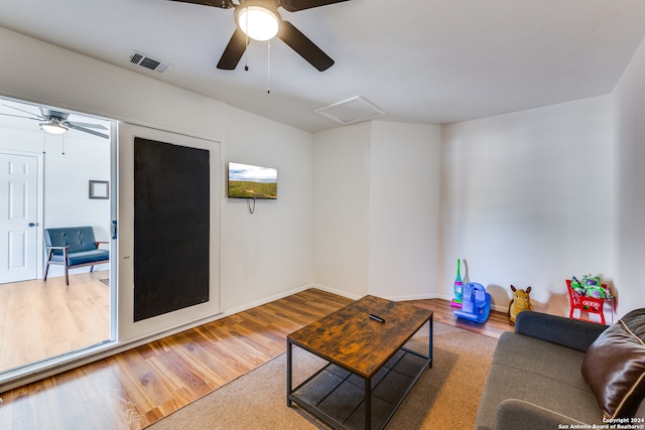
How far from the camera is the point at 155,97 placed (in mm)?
2502

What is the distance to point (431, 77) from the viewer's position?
2.38 meters

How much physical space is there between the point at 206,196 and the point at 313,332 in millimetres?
1960

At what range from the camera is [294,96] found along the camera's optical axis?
283cm

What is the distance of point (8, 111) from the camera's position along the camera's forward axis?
3432 mm

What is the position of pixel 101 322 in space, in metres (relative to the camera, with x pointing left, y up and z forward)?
(2.45, -1.20, 2.83)

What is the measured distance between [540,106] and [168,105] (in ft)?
13.6

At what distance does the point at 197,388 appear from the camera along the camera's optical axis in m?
1.91

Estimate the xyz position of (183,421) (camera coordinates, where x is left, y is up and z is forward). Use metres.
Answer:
(0.87, -1.29, 1.60)

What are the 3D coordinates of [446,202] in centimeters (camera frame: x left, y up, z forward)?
(-182, 18, 374)

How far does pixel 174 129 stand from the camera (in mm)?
2627

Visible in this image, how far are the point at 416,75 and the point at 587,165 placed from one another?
2.21m

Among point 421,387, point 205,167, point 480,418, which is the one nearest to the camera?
point 480,418

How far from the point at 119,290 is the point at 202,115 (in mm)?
1932

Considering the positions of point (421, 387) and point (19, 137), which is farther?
point (19, 137)

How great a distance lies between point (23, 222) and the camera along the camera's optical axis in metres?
4.25

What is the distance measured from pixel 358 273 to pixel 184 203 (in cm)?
244

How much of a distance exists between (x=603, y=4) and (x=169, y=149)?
343 cm

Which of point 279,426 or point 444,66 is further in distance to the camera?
point 444,66

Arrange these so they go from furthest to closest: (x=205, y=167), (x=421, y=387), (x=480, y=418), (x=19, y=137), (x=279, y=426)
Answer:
(x=19, y=137) > (x=205, y=167) > (x=421, y=387) > (x=279, y=426) > (x=480, y=418)

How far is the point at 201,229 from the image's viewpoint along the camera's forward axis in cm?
285

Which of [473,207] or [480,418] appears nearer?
[480,418]

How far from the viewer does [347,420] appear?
1.59 metres
